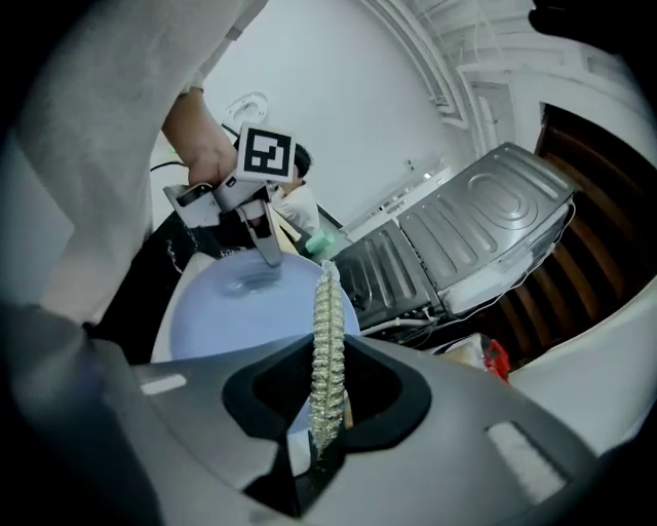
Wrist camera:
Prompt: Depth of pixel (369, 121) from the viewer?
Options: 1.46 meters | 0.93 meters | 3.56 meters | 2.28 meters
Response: 1.46 meters

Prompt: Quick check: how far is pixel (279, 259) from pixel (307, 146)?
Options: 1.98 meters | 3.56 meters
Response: 1.98 meters

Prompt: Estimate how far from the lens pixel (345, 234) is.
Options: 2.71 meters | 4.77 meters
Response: 2.71 meters

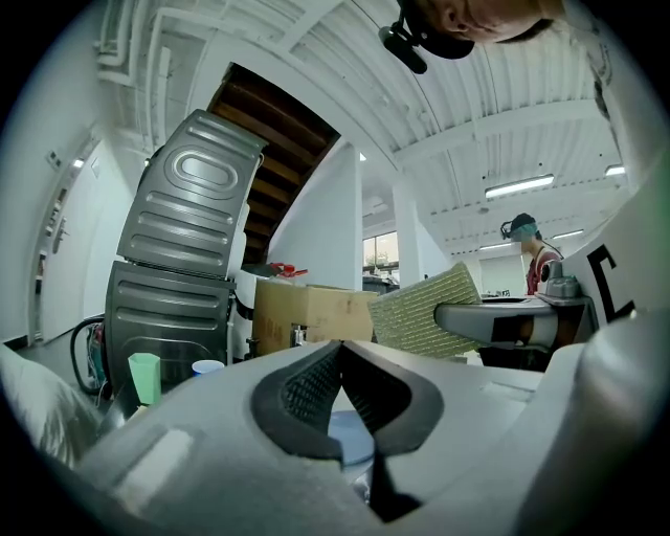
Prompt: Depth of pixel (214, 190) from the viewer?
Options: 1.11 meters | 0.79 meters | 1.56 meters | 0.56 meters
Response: 0.56 meters

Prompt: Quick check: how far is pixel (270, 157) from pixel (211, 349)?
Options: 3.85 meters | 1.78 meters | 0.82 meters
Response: 1.78 meters

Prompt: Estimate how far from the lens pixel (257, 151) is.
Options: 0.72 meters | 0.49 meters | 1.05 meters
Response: 0.72 meters

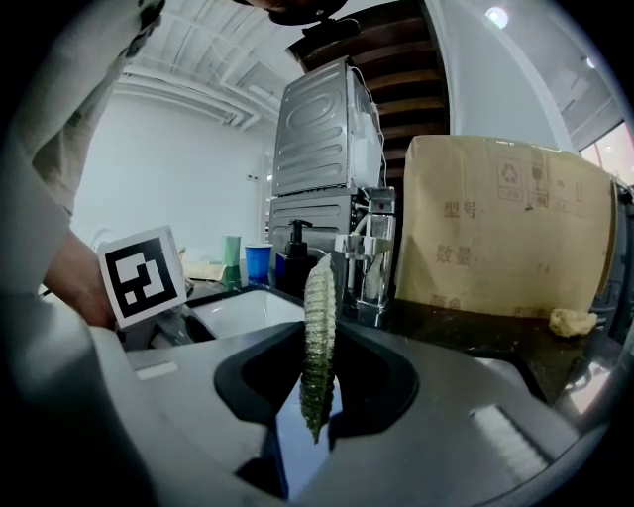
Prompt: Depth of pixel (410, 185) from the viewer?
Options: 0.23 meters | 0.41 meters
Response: 0.23 meters

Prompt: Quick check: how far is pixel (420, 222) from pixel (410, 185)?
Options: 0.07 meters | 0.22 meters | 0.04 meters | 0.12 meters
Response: 0.07 meters

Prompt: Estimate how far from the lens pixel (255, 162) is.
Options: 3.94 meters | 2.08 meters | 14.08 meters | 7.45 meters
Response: 2.08 meters

